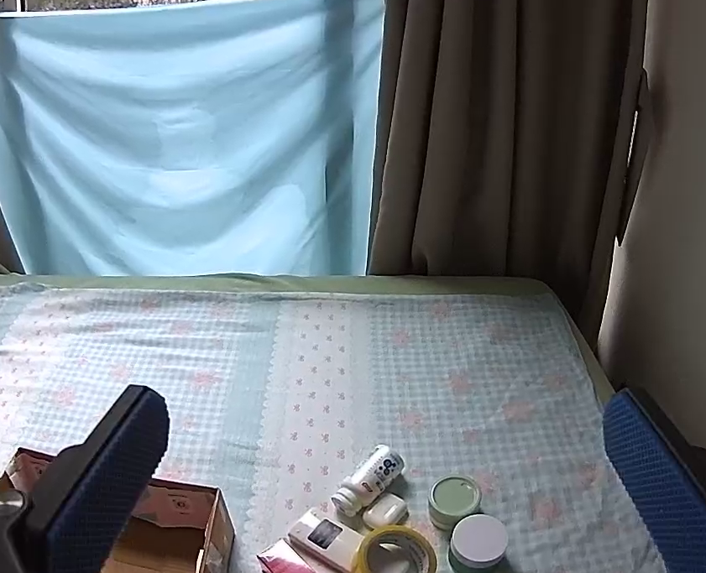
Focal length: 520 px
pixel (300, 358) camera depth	909 millimeters
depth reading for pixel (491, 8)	823 millimeters
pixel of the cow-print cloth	Not visible
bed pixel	(466, 359)
